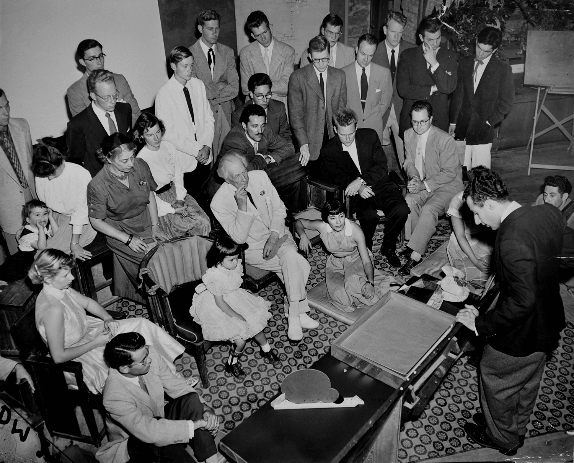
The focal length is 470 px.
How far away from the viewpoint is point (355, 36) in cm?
797

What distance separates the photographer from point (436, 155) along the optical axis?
486 cm

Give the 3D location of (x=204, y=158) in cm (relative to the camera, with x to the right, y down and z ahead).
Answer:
(-87, -77, 502)

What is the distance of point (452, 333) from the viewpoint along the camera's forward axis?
285cm

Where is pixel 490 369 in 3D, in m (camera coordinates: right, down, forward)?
(1.21, 0.82, 2.81)

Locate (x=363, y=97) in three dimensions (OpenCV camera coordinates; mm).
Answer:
(873, -1524, 5367)

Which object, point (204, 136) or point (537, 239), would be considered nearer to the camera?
point (537, 239)

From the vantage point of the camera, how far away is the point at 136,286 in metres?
3.81

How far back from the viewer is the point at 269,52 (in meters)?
5.45

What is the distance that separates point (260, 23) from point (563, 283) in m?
4.07

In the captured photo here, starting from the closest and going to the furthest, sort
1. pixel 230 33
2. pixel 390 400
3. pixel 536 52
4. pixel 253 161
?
pixel 390 400
pixel 253 161
pixel 536 52
pixel 230 33

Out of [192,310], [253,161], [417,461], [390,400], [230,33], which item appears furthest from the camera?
[230,33]

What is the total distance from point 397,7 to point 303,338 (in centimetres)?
568

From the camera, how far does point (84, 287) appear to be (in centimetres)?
375

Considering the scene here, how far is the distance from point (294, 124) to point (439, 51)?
1.89 meters

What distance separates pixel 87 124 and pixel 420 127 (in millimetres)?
3188

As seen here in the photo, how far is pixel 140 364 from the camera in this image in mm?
2521

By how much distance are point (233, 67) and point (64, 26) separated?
1.79 metres

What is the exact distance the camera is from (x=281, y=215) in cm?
426

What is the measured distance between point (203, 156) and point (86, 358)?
2542 millimetres

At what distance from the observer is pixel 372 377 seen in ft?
8.45

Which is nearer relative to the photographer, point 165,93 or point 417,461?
point 417,461
